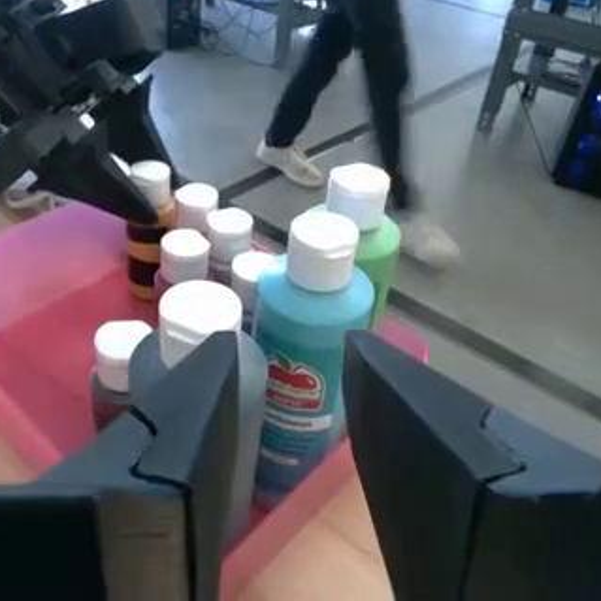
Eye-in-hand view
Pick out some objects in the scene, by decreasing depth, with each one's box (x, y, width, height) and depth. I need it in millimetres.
small paint bottle: [207, 207, 47, 77], 355 mm
small paint bottle: [154, 228, 57, 70], 333 mm
small paint bottle: [230, 251, 47, 82], 325 mm
small paint bottle: [90, 320, 63, 111], 272 mm
green paint bottle: [324, 162, 77, 166], 271 mm
teal paint bottle: [254, 211, 121, 298], 247 mm
small paint bottle: [132, 281, 136, 269], 198 mm

